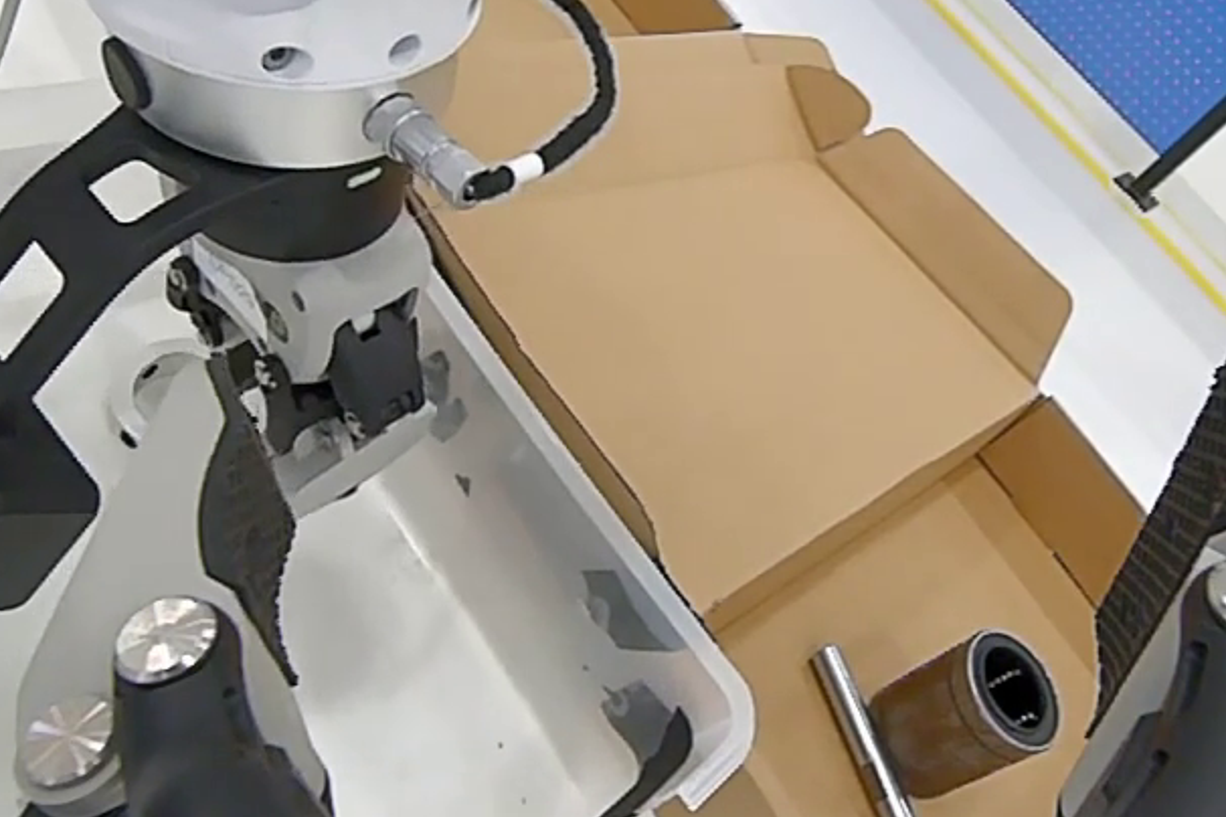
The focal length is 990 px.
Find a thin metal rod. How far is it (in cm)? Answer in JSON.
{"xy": [832, 672], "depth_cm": 43.2}
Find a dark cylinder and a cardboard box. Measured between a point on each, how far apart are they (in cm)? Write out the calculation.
Dark cylinder: at (984, 708), depth ≈ 38.3 cm
Cardboard box: at (759, 316), depth ≈ 48.8 cm
Gap in the image plane ≈ 17.4 cm
Depth gap = 48.8 - 38.3 = 10.5 cm
Distance = √(gap in the image plane² + depth gap²) = √(17.4² + 10.5²) = 20.3 cm
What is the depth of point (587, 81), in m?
0.521
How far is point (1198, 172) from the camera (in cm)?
269.5
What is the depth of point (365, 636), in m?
0.352
